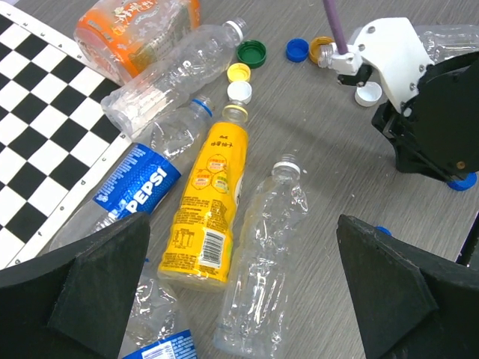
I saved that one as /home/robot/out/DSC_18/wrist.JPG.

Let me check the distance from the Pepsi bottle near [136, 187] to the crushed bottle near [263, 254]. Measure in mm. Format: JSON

{"answer_mm": 144}

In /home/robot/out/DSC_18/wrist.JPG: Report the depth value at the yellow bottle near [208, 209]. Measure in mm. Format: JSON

{"answer_mm": 304}

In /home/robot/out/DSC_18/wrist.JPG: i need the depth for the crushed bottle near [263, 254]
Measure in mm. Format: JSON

{"answer_mm": 302}

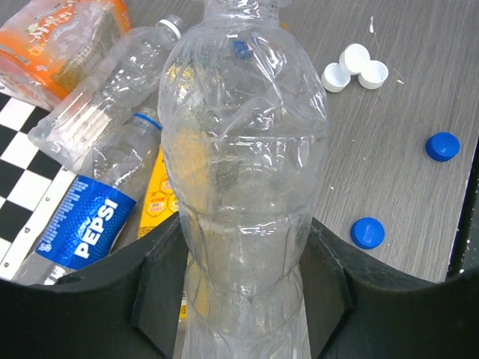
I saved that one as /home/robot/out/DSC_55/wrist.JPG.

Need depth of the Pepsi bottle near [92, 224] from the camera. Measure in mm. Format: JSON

{"answer_mm": 283}

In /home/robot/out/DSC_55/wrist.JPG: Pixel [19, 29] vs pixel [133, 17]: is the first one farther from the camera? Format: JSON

{"answer": false}

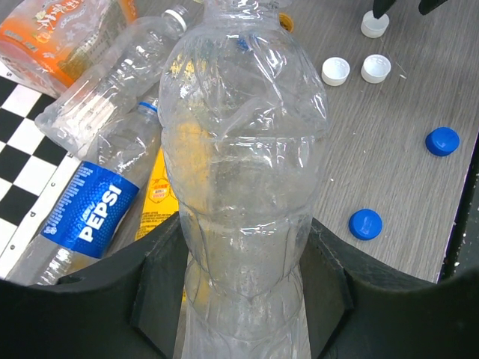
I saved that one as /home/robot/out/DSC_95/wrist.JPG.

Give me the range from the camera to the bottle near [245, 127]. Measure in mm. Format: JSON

{"answer_mm": 94}

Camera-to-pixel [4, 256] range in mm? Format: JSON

{"answer_mm": 335}

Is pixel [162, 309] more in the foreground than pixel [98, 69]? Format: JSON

{"answer": true}

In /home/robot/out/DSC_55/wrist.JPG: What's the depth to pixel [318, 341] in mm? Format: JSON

{"answer_mm": 105}

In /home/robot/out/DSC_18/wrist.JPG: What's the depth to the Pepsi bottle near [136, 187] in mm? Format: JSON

{"answer_mm": 330}

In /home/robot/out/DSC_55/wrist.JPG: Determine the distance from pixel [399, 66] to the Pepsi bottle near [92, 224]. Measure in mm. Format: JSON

{"answer_mm": 379}

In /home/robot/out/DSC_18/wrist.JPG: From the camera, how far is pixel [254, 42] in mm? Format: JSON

{"answer_mm": 442}

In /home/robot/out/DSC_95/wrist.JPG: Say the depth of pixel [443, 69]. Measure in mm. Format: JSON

{"answer_mm": 377}

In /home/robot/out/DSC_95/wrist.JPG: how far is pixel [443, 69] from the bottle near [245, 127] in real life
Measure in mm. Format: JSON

{"answer_mm": 391}

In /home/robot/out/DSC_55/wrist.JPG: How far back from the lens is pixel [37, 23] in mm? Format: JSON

{"answer_mm": 355}

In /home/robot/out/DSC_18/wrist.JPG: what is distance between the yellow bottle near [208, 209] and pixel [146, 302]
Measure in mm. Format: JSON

{"answer_mm": 104}

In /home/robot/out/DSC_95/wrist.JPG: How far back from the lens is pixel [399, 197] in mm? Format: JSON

{"answer_mm": 331}

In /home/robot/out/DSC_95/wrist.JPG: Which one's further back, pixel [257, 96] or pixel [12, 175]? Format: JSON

{"answer": "pixel [12, 175]"}

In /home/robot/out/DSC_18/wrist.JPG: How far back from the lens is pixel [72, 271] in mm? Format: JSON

{"answer_mm": 85}

